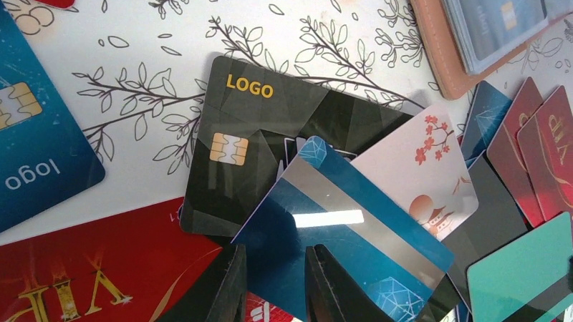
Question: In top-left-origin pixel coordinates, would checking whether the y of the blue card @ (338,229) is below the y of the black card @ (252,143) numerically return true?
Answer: no

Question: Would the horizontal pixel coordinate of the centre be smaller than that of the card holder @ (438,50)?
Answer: yes

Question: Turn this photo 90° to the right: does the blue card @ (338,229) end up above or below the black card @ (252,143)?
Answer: below

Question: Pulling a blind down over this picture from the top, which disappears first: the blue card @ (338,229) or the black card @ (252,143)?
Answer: the black card

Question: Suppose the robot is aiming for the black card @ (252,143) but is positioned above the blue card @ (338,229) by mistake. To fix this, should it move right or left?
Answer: left

